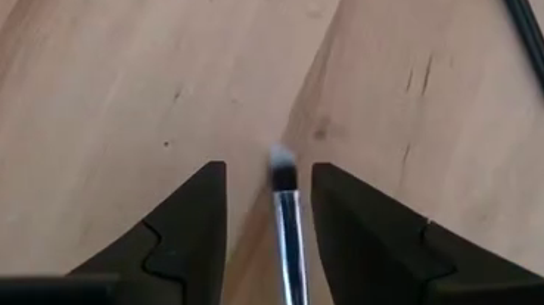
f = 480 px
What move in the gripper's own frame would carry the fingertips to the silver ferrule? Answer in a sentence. That's 0.005 metres to the right, 0.009 metres down and 0.011 metres forward.
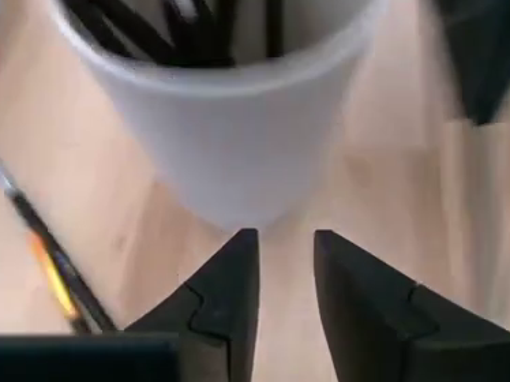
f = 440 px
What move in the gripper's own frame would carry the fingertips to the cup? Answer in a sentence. That's 0.015 metres to the left, 0.026 metres up and 0.024 metres forward.
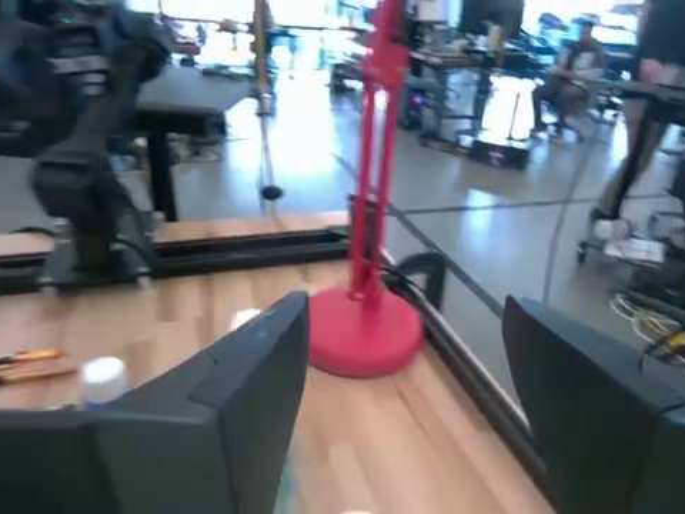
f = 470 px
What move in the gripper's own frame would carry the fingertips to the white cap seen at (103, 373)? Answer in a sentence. That's 0.197 metres to the left, 0.131 metres down and 0.175 metres forward.
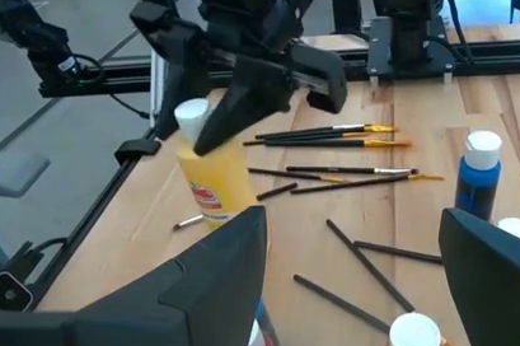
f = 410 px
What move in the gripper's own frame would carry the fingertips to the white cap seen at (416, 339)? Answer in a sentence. That's 0.039 metres to the right, 0.100 metres down and 0.077 metres forward.
